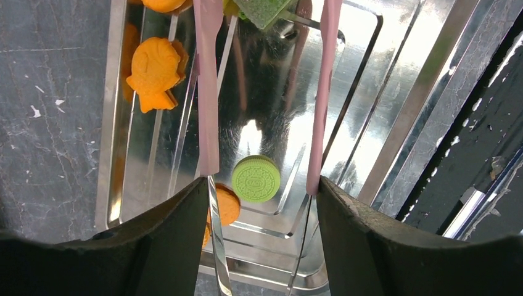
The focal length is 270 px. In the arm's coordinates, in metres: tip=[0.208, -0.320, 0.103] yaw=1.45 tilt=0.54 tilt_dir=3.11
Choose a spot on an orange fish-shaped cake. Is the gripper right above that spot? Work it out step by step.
Orange fish-shaped cake: pixel (158, 64)
Where the gripper would land: (268, 134)
Offset right in the image: about -0.081 m
Offset up in the image: about 0.061 m
Image right, in the arm's axes = (cos(yaw), sin(yaw)) = (cos(1.45), sin(1.45)) = (0.121, 0.993)
Image up, in the arm's axes = (-sin(yaw), cos(yaw)) = (-0.993, 0.121)
Move = offset right * image right + offset up * image up = -0.081 * (0.121, 0.993) + 0.061 * (-0.993, 0.121) = (-0.070, -0.073) m
New position = tip + move = (0.208, -0.320) + (-0.070, -0.073) = (0.138, -0.393) m
Length of the move = sqrt((-0.070)^2 + (-0.073)^2) = 0.101 m
Lined up (within 0.02 m)? 0.101 >= 0.02, so no
